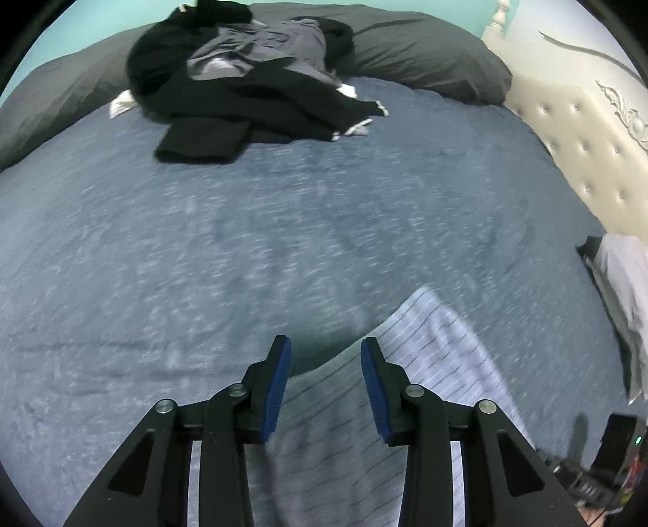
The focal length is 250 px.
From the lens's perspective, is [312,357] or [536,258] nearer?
[312,357]

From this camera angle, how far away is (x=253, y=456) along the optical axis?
0.128 meters

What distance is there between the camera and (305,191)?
25.5cm

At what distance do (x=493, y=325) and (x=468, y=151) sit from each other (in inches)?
14.28

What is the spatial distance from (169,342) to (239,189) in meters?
0.168

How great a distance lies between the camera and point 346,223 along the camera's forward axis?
243 mm

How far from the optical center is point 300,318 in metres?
0.186

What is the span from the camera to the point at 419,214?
0.270 m

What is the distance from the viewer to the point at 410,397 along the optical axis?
0.241 ft

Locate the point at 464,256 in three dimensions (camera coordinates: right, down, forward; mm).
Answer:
(156, -22, 250)

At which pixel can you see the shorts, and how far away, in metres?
[425, 365], 0.170 metres

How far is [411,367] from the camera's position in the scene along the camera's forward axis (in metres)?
0.169

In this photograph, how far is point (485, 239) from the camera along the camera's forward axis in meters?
0.271

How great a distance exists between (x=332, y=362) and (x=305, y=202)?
159mm

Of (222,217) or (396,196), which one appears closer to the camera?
(222,217)

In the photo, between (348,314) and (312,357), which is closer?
(312,357)

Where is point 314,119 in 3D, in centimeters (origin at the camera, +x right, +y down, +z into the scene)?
(-1.5, -22.1, 30.5)

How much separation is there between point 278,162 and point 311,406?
258mm

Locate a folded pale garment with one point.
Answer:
[620,276]

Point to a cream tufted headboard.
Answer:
[587,134]
